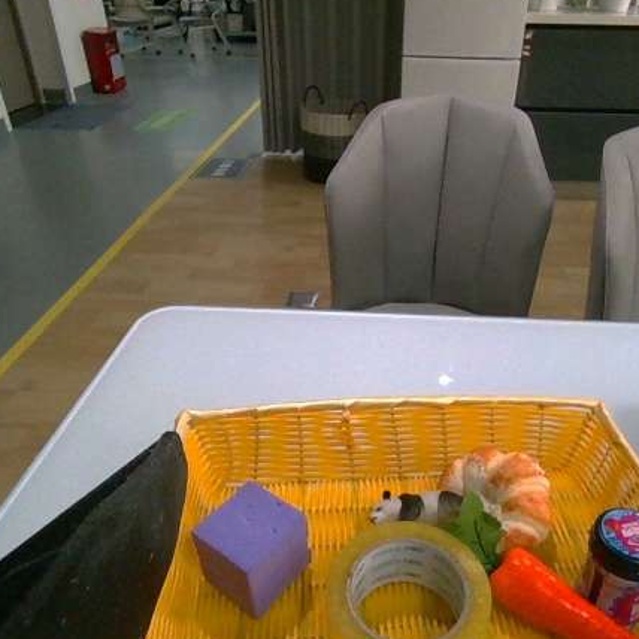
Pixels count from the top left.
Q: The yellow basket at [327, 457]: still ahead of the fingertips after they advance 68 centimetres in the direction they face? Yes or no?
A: no
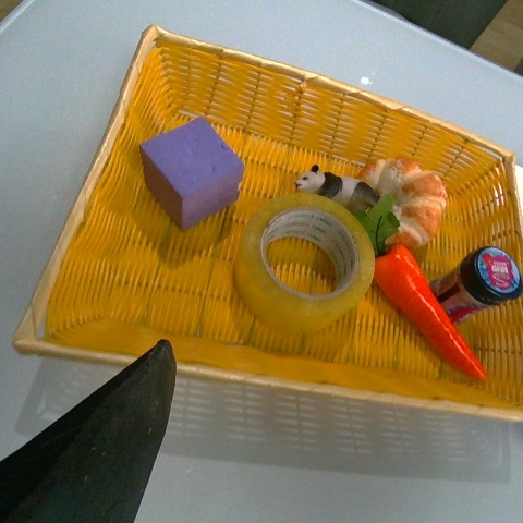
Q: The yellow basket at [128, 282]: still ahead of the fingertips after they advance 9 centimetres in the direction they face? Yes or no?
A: yes
